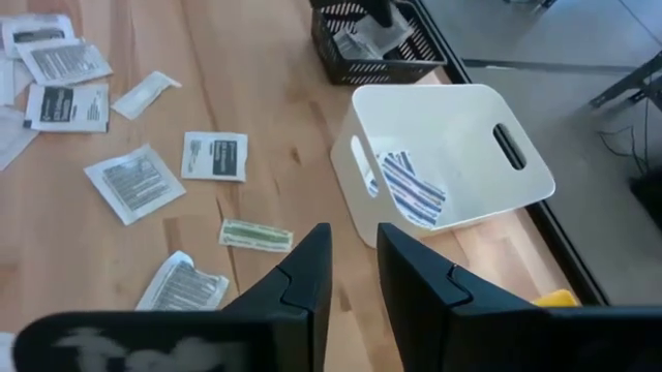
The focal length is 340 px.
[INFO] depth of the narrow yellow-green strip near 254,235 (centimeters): 28.6
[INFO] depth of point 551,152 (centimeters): 202.7
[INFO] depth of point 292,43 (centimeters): 41.6
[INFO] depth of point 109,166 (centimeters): 26.8
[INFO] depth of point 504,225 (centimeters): 39.2
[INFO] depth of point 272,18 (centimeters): 42.6
